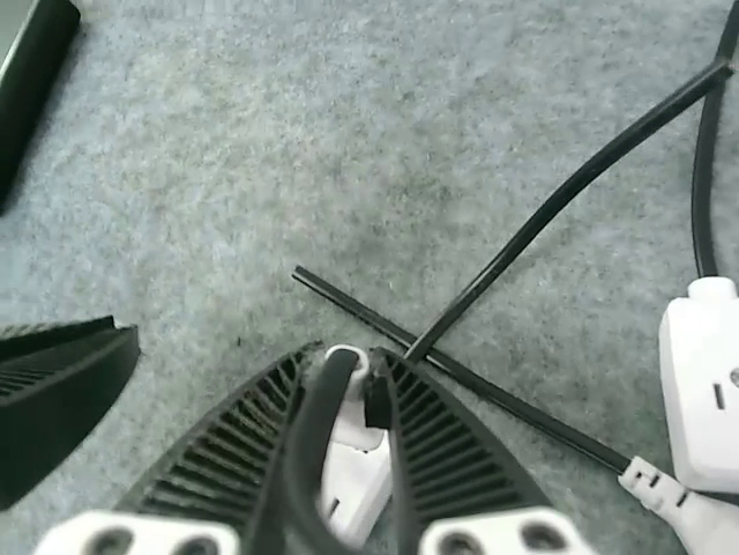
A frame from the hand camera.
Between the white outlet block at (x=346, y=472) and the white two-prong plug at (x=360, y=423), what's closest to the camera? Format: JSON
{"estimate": "white two-prong plug"}
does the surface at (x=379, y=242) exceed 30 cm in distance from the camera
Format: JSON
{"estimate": false}
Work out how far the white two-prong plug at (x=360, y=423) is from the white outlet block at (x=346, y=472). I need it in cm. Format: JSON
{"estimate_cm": 4.0}
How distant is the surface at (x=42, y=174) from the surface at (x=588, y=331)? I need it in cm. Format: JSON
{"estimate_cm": 28.2}
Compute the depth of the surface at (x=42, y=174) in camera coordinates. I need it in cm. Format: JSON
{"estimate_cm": 28.0}
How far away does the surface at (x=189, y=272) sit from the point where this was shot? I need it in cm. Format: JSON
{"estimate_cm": 22.6}
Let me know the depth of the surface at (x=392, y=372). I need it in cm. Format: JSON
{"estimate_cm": 11.9}
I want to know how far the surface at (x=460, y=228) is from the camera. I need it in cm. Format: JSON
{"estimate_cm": 19.5}
